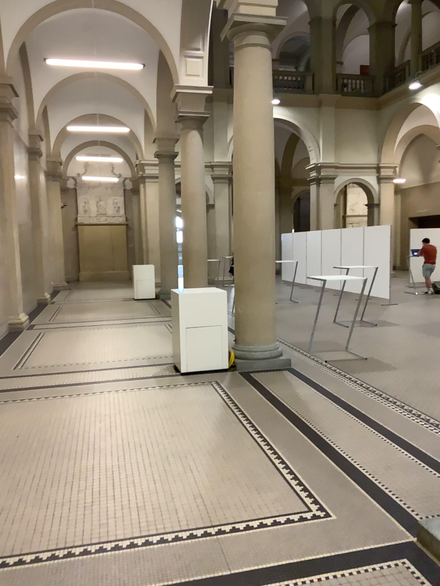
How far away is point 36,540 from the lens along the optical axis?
104 inches

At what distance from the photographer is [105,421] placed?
170 inches

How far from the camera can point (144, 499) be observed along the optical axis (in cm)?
301

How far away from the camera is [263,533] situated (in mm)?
2641

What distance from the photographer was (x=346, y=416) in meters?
4.30

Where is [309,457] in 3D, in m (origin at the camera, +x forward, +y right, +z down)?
(3.54, 0.65, 1.24)

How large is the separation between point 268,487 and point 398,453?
1081 millimetres

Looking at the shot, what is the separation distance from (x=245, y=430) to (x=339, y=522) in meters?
1.42

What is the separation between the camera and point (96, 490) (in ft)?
10.3

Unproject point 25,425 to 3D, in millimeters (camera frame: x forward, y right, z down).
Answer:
(4234, -1676, 1205)

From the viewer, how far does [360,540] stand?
2553 mm

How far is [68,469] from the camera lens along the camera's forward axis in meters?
3.42

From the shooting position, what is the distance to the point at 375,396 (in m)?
4.82

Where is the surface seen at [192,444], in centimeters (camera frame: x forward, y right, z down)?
(383, -21, 123)
